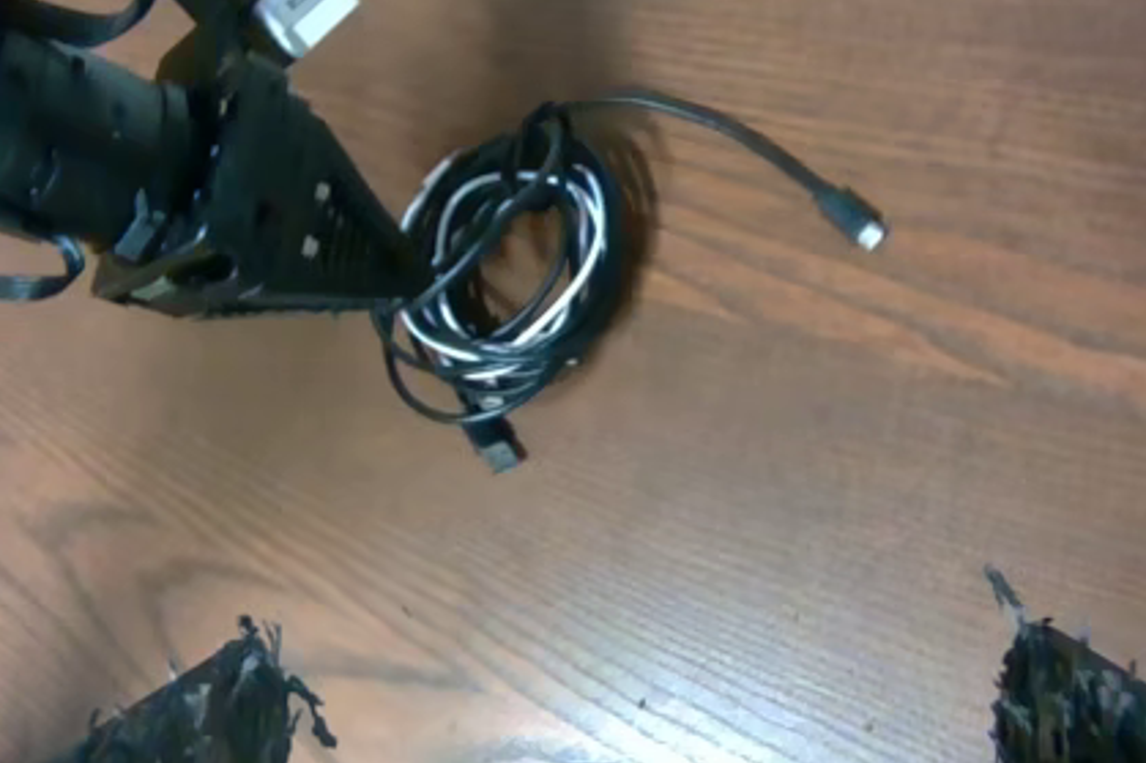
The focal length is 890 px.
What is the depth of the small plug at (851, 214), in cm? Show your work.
Physical size ≈ 3.0 cm
Opposite edges: (826, 189), (878, 241)
Size in pixels = sqrt((878 - 826)^2 + (241 - 189)^2) = 74 px
Distance from the camera = focal length * physical size / size in pixels = 890 * 3.0 / 74 = 36.1 cm
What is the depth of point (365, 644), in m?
0.408
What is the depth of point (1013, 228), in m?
0.324
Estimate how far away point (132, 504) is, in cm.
49.1
